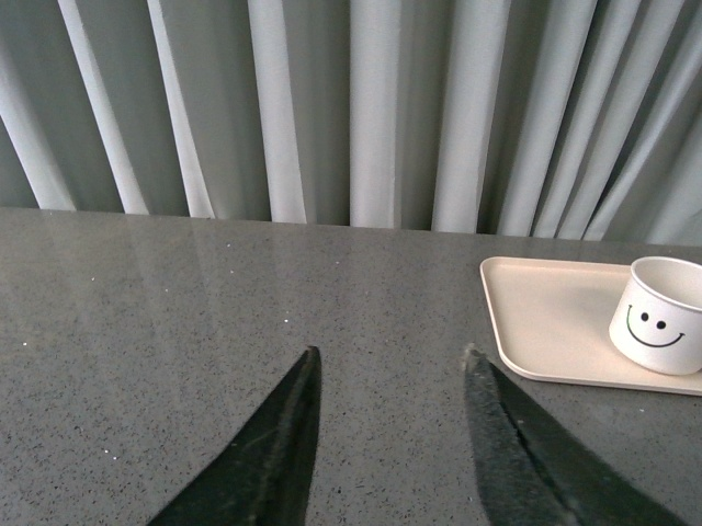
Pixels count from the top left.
tool tip to the white mug (centimeters): 40.6
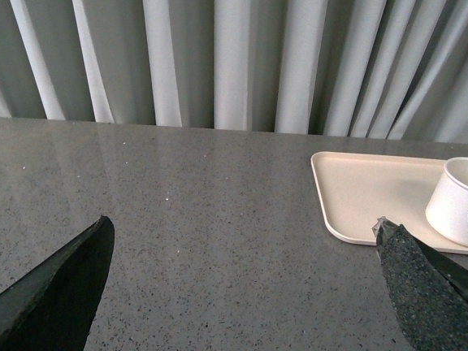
tool tip to the white mug (centimeters): 41.0
